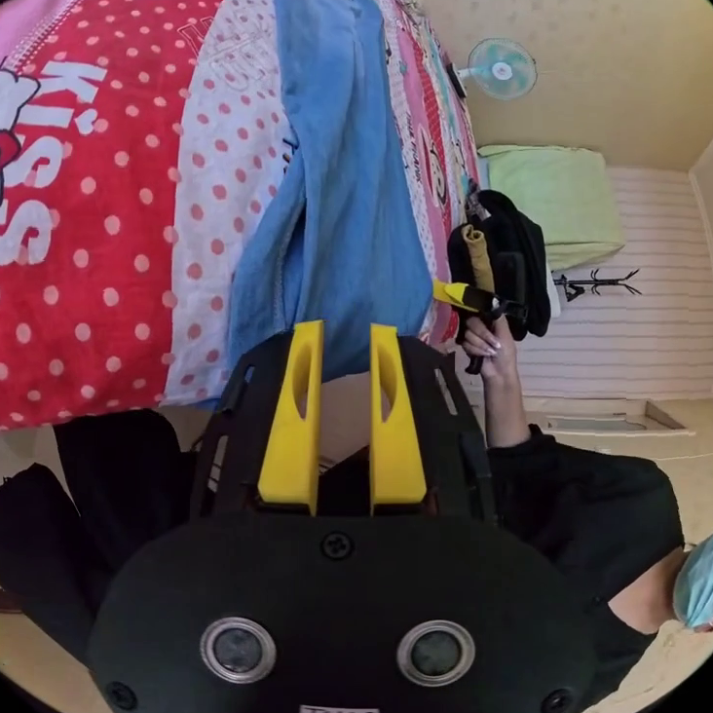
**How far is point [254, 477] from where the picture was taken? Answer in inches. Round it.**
~3 inches

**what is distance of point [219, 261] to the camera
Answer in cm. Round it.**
~14 centimetres

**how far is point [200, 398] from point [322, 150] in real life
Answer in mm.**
~219 millimetres

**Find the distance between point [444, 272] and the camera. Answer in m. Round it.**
~0.56 metres

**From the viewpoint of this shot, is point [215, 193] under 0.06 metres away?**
nope

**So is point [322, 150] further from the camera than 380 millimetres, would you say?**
nope

